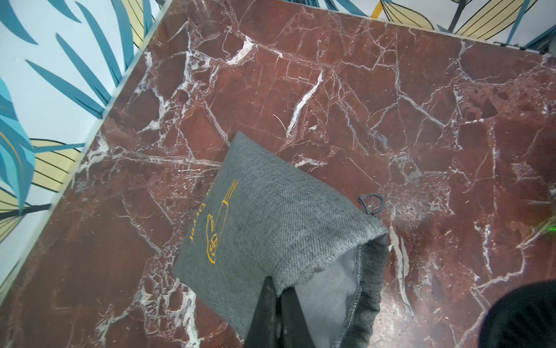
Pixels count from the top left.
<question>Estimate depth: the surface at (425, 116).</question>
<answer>~0.306 m.</answer>
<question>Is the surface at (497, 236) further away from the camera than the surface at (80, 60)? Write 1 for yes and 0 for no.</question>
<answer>0</answer>
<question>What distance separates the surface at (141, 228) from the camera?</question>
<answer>~0.299 m.</answer>
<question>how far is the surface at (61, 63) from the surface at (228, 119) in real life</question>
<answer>~0.270 m.</answer>
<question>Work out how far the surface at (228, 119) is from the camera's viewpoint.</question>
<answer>~0.331 m.</answer>
